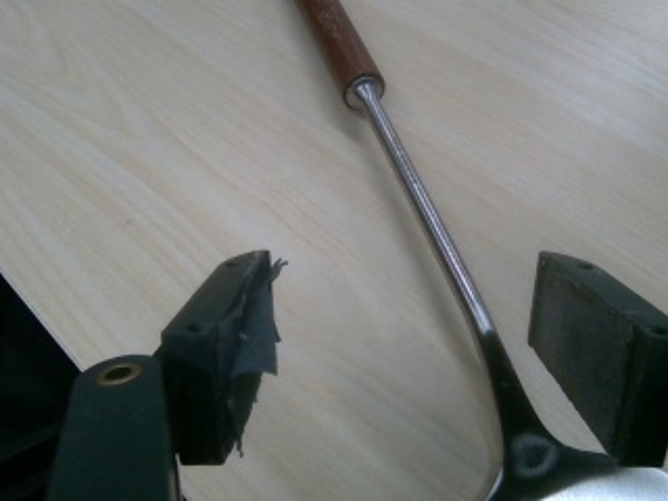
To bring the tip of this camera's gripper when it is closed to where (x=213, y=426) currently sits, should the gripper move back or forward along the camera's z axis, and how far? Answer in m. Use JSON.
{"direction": "back", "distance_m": 0.042}

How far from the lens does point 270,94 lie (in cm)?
19.2

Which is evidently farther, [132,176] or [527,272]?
[132,176]

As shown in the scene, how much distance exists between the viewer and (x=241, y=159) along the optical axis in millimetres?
175

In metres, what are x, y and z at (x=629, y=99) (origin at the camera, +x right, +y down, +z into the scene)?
(0.126, -0.065, 0.185)

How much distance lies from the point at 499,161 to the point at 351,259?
0.071 m

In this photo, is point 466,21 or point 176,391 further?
point 466,21

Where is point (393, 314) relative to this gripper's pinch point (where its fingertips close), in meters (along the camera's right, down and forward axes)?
(0.004, 0.014, 0.032)

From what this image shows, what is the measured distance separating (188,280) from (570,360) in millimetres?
115

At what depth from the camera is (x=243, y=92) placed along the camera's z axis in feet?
0.634

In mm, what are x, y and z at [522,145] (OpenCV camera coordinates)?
(75, -42, 175)

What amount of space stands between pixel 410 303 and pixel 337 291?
24 millimetres

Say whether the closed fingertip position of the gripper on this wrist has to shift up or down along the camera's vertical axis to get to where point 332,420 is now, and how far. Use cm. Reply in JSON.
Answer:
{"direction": "down", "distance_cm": 4.2}

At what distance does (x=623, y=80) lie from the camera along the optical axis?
19.1 centimetres

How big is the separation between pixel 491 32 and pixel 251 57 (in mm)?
112

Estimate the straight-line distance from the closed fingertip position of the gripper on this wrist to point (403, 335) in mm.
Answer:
36

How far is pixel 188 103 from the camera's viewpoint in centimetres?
19.1

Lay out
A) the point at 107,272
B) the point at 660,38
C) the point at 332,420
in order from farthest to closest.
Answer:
the point at 660,38 → the point at 107,272 → the point at 332,420

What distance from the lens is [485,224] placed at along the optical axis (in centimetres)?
15.8

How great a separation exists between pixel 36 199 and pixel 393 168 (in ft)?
0.427

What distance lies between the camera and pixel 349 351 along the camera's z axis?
0.139 metres

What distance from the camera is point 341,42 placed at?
0.630ft

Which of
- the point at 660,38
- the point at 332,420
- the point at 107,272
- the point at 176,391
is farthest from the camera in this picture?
the point at 660,38

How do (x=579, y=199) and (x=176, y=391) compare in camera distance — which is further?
(x=579, y=199)

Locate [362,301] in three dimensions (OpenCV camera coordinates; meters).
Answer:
(0.009, 0.017, 0.147)

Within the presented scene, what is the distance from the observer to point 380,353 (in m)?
0.138

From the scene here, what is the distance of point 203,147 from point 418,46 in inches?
4.21
